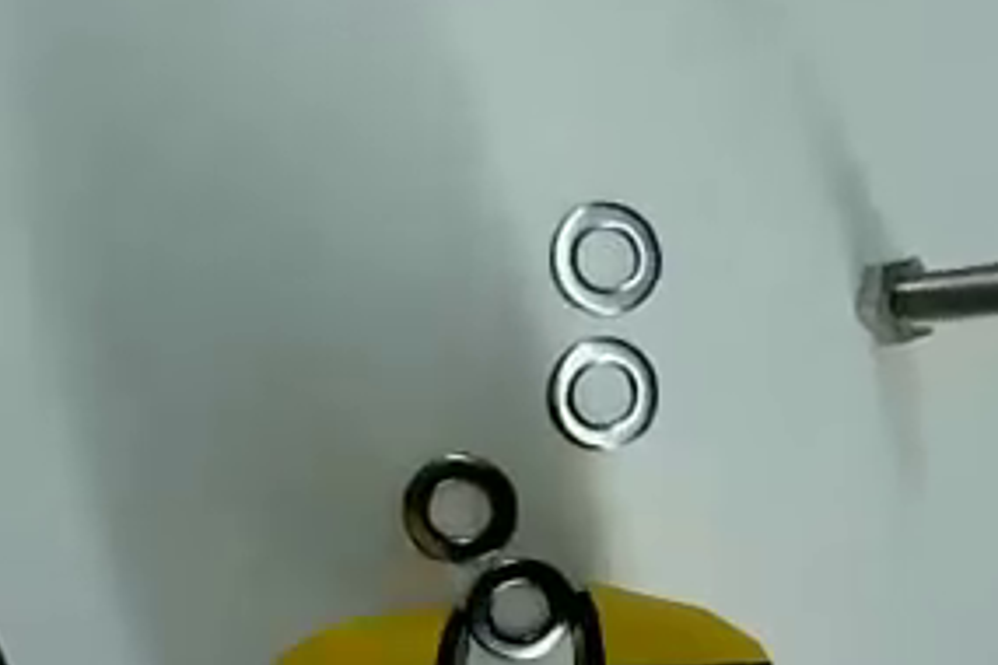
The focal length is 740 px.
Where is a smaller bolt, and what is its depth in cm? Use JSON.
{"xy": [908, 299], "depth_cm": 12.3}
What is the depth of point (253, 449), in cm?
12.4
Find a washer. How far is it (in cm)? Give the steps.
Position in the image: (597, 351)
Edges: (602, 337), (602, 449)
Span in pixels = 449 - 337 = 112 px
Real span ≈ 2.0 cm
Depth = focal length · real span / span in pixels = 740 · 2.0 / 112 = 13.2 cm
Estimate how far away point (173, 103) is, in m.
0.13
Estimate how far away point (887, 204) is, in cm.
13.4
